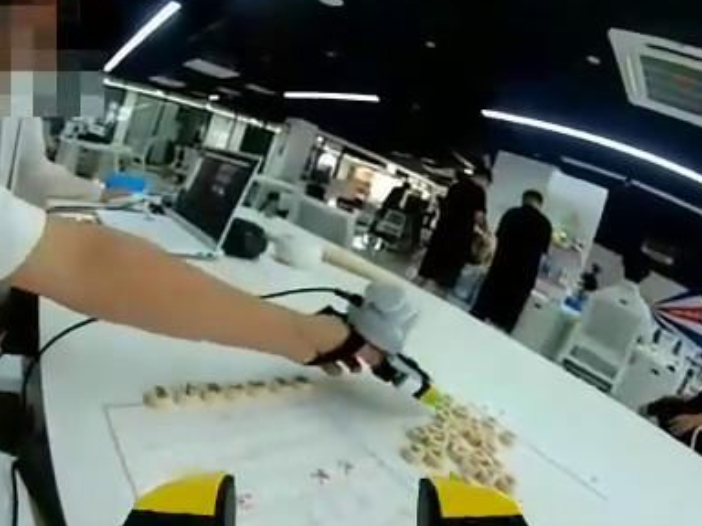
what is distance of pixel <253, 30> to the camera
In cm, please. About 371.8 cm.
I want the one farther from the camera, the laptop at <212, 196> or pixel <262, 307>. The laptop at <212, 196>, it's more distant.
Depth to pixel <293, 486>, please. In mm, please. Close to 300 mm.
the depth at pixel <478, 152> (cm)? About 483.5 cm from the camera.
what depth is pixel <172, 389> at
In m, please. Estimated at 0.363 m.
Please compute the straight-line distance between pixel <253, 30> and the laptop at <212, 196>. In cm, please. It's about 379.3 cm.
